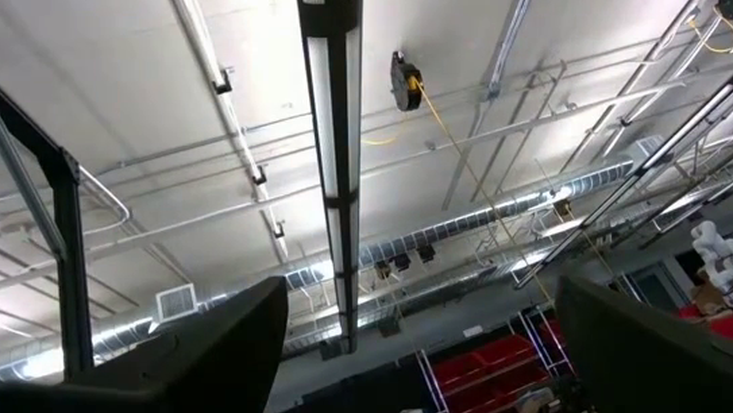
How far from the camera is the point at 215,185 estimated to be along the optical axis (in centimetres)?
292.0

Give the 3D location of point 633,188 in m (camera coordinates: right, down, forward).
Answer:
(2.879, -0.195, 4.613)

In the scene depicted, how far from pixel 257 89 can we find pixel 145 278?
2081mm

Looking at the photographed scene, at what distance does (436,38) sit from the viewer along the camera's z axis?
7.974ft

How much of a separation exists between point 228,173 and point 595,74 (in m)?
2.719

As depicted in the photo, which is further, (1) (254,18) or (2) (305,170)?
(2) (305,170)

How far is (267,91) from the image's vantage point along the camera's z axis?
7.798 ft

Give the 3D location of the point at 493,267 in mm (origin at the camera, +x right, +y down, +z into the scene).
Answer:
(1374, 666, 4679)

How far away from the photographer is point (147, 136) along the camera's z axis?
2.375 meters

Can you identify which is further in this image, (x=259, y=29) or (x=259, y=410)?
(x=259, y=29)

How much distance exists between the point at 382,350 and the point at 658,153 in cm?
328.0

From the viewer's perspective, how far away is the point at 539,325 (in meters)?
3.949

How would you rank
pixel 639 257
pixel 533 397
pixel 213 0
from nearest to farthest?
pixel 213 0, pixel 533 397, pixel 639 257

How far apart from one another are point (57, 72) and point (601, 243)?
5.169 metres

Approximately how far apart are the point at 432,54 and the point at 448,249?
247.7 centimetres

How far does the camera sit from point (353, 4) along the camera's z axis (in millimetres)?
1342

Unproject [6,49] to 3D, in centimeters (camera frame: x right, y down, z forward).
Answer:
(-142.3, -62.0, 176.4)

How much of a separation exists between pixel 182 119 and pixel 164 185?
59.1 centimetres

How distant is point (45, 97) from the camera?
1.998 m

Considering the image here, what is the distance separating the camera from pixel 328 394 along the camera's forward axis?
13.395ft

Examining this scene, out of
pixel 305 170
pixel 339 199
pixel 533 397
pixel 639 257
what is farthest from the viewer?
pixel 639 257

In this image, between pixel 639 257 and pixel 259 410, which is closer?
pixel 259 410

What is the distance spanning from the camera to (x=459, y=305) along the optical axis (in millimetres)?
4667
